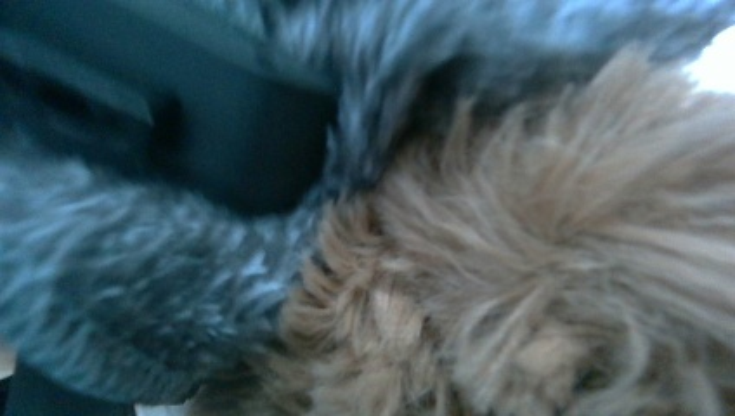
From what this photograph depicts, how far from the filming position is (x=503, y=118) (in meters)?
0.062

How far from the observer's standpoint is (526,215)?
60 millimetres

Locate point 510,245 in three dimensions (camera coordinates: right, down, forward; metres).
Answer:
(0.023, 0.006, 0.060)

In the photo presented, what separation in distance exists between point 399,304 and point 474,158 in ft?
0.091

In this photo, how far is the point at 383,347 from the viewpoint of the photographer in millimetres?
63

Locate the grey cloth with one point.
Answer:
[156, 293]

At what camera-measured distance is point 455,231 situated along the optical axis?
6.2 cm

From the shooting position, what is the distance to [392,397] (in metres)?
0.062

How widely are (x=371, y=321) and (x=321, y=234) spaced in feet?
0.057

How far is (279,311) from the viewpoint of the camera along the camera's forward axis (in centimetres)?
6.6

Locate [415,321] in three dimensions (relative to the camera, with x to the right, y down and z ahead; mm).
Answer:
(8, 19, 64)

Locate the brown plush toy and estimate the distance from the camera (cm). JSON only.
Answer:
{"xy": [536, 278], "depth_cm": 5.8}

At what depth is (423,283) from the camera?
2.53 inches

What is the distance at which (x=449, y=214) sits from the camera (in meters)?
0.063

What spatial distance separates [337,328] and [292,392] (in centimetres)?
1.4

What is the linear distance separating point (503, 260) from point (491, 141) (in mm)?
20
